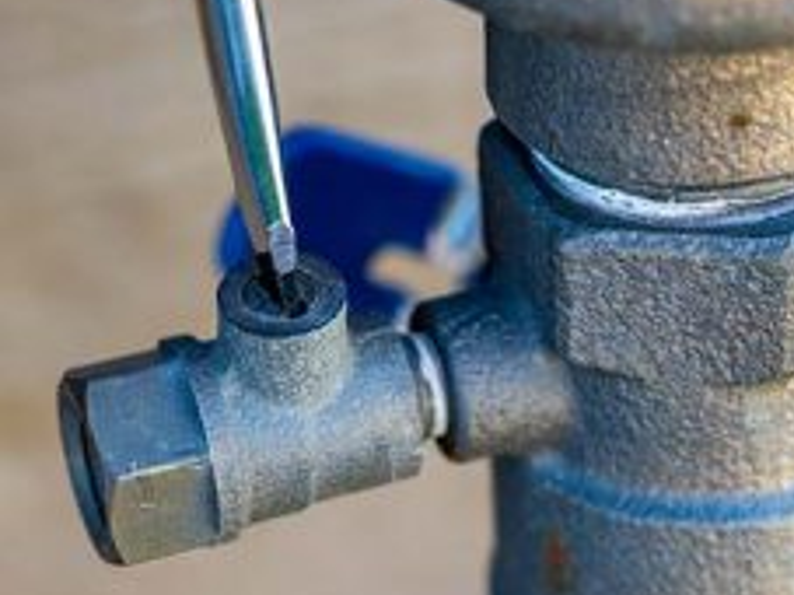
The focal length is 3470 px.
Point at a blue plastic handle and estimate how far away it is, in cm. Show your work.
Location: (369, 211)
Edge pixels: (232, 208), (477, 229)
Size in the image = sqrt((477 - 232)^2 + (229 - 208)^2) = 246 px
Actual size: about 2.4 cm
Depth = focal length * actual size / size in the image = 3470 * 2.4 / 246 = 33.9 cm
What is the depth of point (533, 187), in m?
0.302
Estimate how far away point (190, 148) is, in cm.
42.6
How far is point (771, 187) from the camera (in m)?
0.293
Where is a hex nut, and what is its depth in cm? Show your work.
Location: (138, 456)
Edge pixels: (117, 362), (159, 558)
Size in the image = sqrt((159 - 117)^2 + (558 - 362)^2) = 200 px
Actual size: about 1.7 cm
Depth = focal length * actual size / size in the image = 3470 * 1.7 / 200 = 29.5 cm
